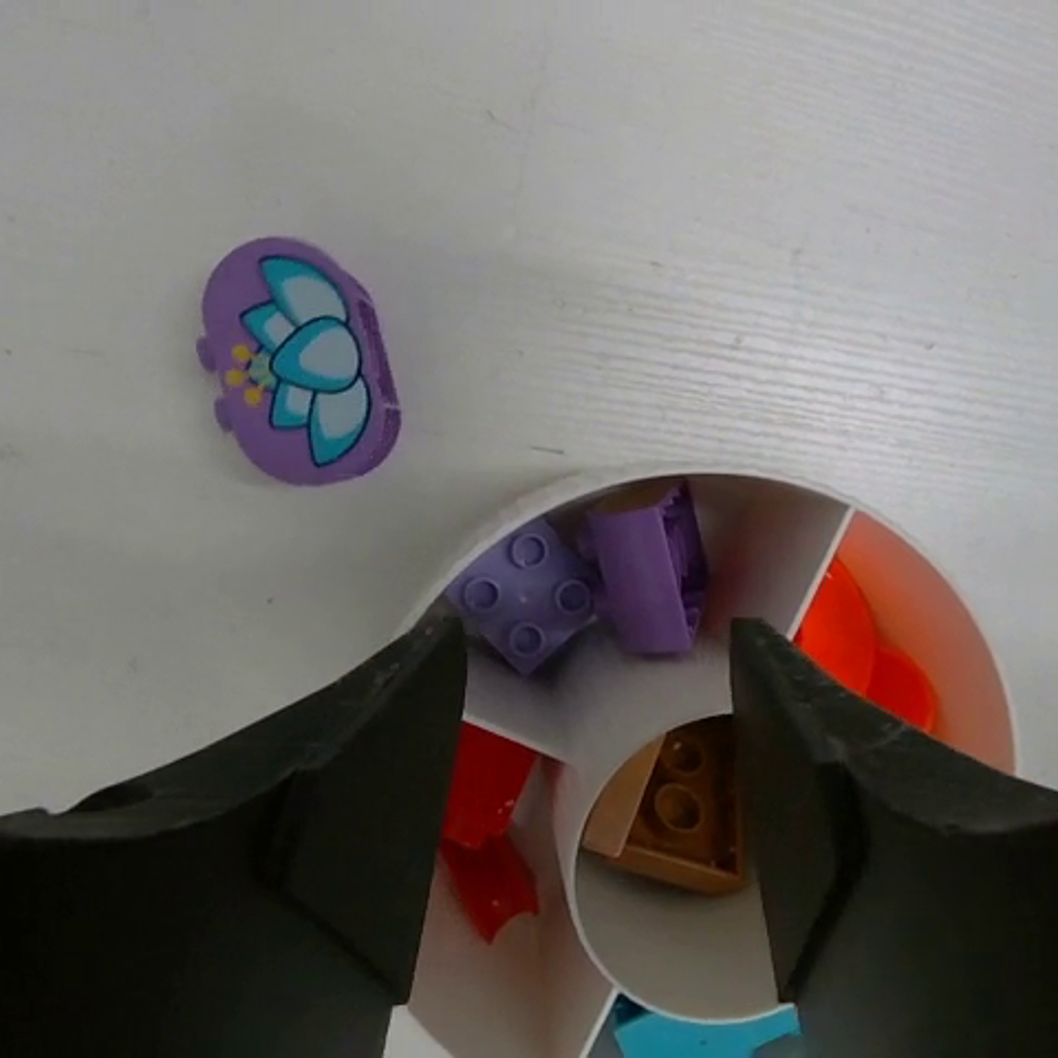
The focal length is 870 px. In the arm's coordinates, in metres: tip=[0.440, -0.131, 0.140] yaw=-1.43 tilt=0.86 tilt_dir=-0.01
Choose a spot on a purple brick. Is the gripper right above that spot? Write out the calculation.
Purple brick: at (651, 556)
Going straight down, the gripper lands at: (561, 600)
Gap right in the image ≈ 0.017 m
Gap up in the image ≈ 0.012 m
Image right, in the arm's axes = (cos(yaw), sin(yaw)) = (cos(-1.43), sin(-1.43)) = (0.140, -0.990)
Image up, in the arm's axes = (-sin(yaw), cos(yaw)) = (0.990, 0.140)
Move = gap right · image right + gap up · image up = 0.017 · (0.140, -0.990) + 0.012 · (0.990, 0.140) = (0.014, -0.015) m
Goal = tip + move = (0.440, -0.131) + (0.014, -0.015) = (0.454, -0.146) m
Distance to move = √(0.014² + (-0.015)²) = 0.021 m
Lined up (within 0.02 m)? 0.021 ≥ 0.02, so no
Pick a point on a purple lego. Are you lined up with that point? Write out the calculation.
Purple lego: at (294, 342)
Going straight down, the gripper lands at: (561, 600)
Gap right in the image ≈ -0.064 m
Gap up in the image ≈ 0.064 m
Image right, in the arm's axes = (cos(yaw), sin(yaw)) = (cos(-1.43), sin(-1.43)) = (0.140, -0.990)
Image up, in the arm's axes = (-sin(yaw), cos(yaw)) = (0.990, 0.140)
Move = gap right · image right + gap up · image up = -0.064 · (0.140, -0.990) + 0.064 · (0.990, 0.140) = (0.054, 0.072) m
Goal = tip + move = (0.440, -0.131) + (0.054, 0.072) = (0.494, -0.059) m
Distance to move = √(0.054² + 0.072²) = 0.090 m
Lined up (within 0.02 m)? 0.090 ≥ 0.02, so no
